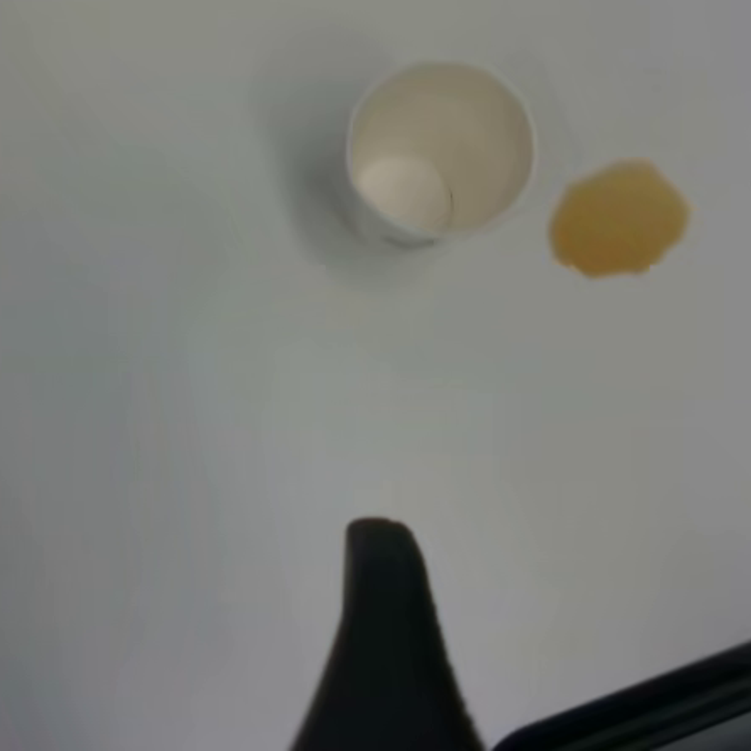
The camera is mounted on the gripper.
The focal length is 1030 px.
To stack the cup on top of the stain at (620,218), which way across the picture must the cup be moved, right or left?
right

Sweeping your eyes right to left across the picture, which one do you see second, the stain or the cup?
the cup

